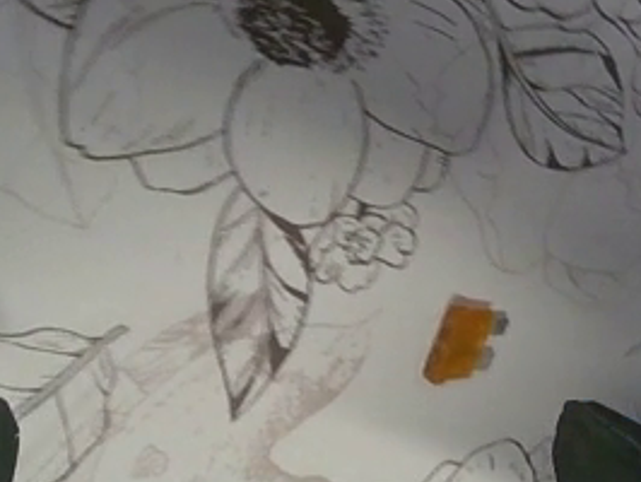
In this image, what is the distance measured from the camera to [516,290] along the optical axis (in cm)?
22.2

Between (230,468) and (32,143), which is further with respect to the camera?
(230,468)

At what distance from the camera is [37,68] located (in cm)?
14.8

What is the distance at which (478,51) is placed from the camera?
0.19m

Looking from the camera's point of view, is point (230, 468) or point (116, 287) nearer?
point (116, 287)

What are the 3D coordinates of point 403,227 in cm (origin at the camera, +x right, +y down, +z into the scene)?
(1.7, -0.3, 19.8)

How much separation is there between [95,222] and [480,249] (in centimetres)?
8.9

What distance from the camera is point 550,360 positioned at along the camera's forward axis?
240 mm

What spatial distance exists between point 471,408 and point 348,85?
96 mm

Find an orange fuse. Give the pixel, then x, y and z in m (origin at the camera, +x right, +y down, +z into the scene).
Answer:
(463, 341), at (0.033, 0.023, 0.218)

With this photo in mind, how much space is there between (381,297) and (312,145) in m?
0.04

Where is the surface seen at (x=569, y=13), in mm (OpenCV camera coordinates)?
(50, -45, 194)

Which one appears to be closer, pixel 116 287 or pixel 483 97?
pixel 116 287

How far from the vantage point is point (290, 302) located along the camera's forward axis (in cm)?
19.2

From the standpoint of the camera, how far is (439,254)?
206 millimetres

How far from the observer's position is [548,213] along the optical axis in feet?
0.71

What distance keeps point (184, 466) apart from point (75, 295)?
50 mm

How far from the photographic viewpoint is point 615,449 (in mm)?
123
